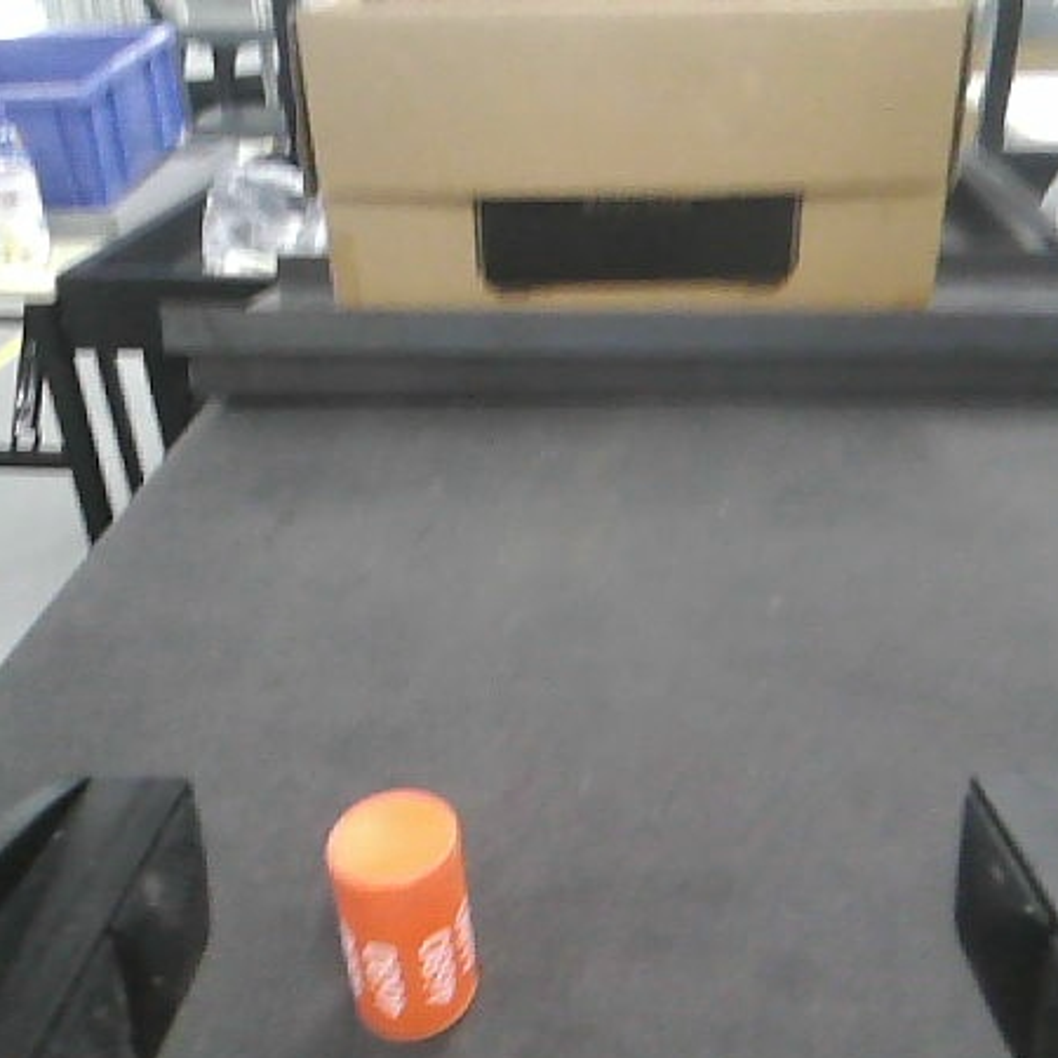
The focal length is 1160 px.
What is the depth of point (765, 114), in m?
0.822
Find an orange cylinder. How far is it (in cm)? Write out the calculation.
Location: (403, 915)
Opposite edges: (387, 792), (417, 1039)
Span in pixels = sqrt((417 - 387)^2 + (1039 - 792)^2) = 249 px
Real span ≈ 9.0 cm
Distance from the camera = focal length * real span / span in pixels = 1160 * 9.0 / 249 = 41.9 cm
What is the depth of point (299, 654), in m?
0.633
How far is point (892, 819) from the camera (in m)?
0.519
